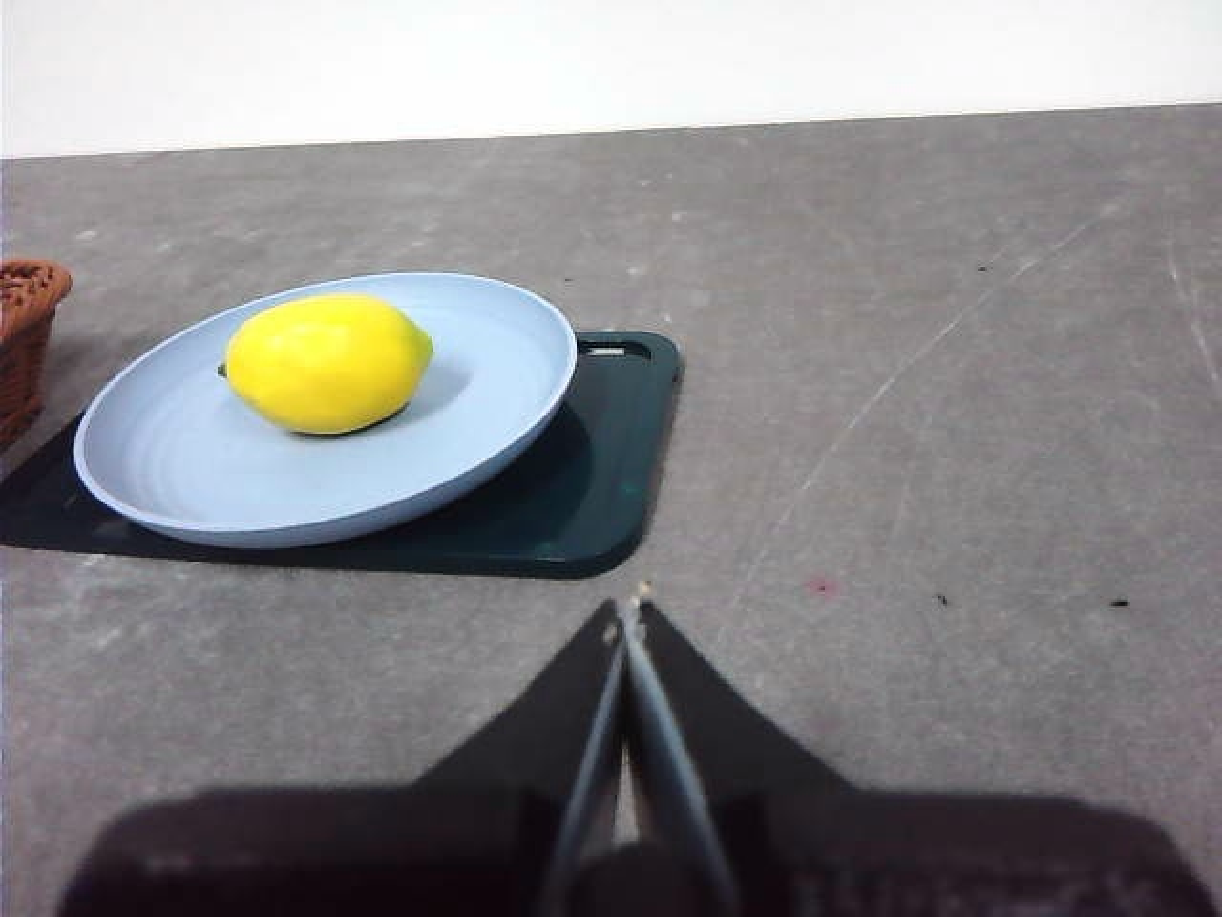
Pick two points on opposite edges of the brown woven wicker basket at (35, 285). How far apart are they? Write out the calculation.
Physical size: about 7.3 cm
Edges: (35, 260), (35, 417)
Apparent size = 417 - 260 = 157 px
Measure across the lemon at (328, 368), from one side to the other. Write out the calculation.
Physical size: about 5.5 cm
Edges: (328, 295), (328, 432)
Apparent size = 432 - 295 = 137 px
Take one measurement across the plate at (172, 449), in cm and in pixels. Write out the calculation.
Physical size: about 19.0 cm
Edges: (77, 470), (575, 353)
Apparent size = sqrt((575 - 77)^2 + (470 - 353)^2) = 512 px
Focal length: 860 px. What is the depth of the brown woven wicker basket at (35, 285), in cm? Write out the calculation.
Distance from the camera = focal length * physical size / apparent size = 860 * 7.3 / 157 = 40.0 cm
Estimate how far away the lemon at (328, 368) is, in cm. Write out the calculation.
Distance from the camera = focal length * physical size / apparent size = 860 * 5.5 / 137 = 34.5 cm
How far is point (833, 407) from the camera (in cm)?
36.2
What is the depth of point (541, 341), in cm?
38.2
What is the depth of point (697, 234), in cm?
52.6
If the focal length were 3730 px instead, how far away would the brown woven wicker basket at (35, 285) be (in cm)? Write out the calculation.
Distance from the camera = focal length * physical size / apparent size = 3730 * 7.3 / 157 = 173.4 cm
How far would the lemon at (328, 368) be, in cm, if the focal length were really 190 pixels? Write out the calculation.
Distance from the camera = focal length * physical size / apparent size = 190 * 5.5 / 137 = 7.6 cm
